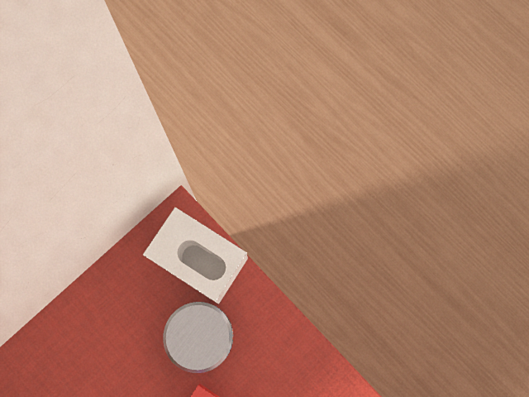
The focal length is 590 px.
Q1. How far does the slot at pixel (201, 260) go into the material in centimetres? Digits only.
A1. 4.9

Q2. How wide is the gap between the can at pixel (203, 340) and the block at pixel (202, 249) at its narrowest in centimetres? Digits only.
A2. 0.5

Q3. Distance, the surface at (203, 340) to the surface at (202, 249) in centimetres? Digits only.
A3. 11.4

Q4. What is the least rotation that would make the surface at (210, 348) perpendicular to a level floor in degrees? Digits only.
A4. 90

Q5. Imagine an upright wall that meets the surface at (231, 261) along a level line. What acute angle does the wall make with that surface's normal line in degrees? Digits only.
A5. 0

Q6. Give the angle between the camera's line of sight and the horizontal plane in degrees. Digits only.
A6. 78

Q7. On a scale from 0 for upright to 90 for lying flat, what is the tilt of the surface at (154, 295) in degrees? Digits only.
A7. 90

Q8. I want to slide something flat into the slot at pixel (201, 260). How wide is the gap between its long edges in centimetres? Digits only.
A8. 3.0

